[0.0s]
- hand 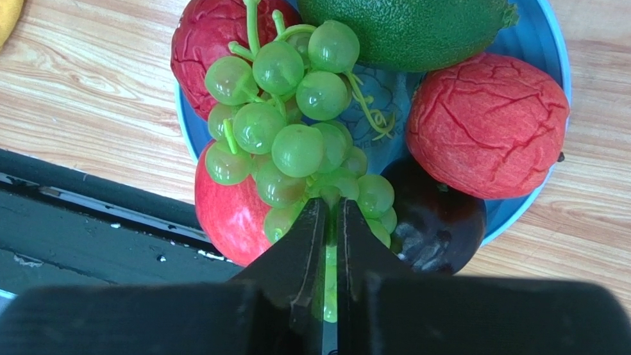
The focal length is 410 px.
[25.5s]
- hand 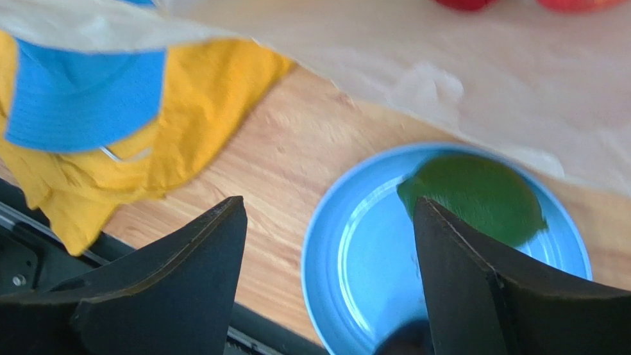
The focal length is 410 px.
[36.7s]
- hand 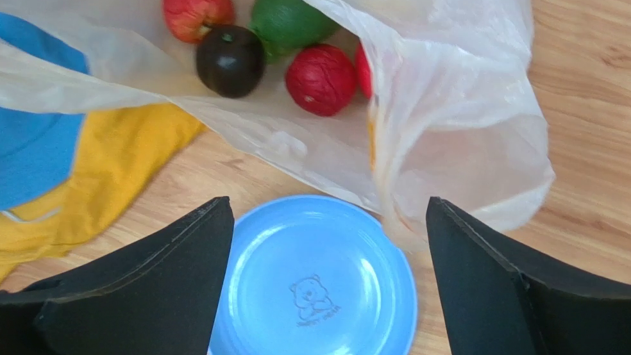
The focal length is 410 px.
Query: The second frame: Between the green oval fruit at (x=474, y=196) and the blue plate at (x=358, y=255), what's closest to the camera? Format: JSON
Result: {"value": "green oval fruit"}
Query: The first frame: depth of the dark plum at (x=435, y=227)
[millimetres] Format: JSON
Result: {"value_mm": 195}
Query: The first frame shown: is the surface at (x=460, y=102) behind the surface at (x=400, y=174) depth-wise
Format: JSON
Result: {"value": false}
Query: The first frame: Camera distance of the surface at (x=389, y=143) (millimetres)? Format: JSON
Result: {"value_mm": 220}
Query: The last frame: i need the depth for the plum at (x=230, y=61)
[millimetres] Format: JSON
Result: {"value_mm": 361}
